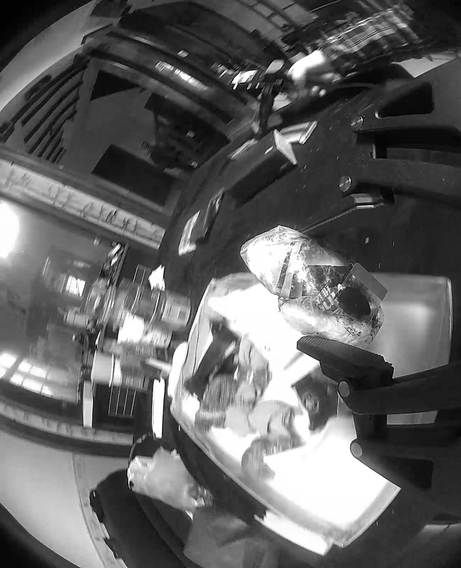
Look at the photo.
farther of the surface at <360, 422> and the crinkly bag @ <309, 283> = The crinkly bag @ <309, 283>
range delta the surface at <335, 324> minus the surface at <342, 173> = -15.3 cm
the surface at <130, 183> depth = 399.4 cm
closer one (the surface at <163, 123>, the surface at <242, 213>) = The surface at <242, 213>
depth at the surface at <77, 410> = 95.3 cm
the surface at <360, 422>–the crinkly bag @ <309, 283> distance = 6.8 cm
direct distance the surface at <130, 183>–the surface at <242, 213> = 488.5 cm
